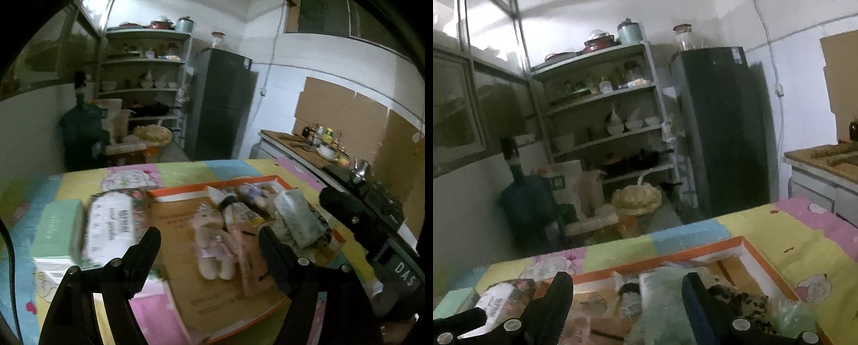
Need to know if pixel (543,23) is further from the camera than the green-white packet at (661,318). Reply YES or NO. YES
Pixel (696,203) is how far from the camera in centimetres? Pixel (696,203) sits about 233 centimeters away.
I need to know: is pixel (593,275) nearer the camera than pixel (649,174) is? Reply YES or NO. YES
